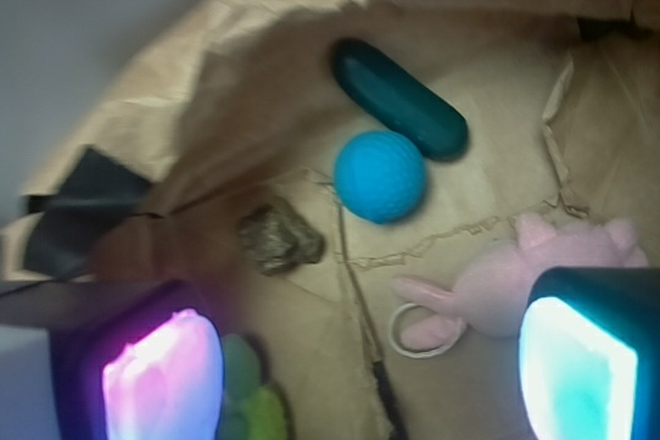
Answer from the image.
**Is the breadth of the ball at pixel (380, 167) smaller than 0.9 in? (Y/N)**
N

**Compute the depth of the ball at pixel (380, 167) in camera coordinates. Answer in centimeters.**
16.9 cm

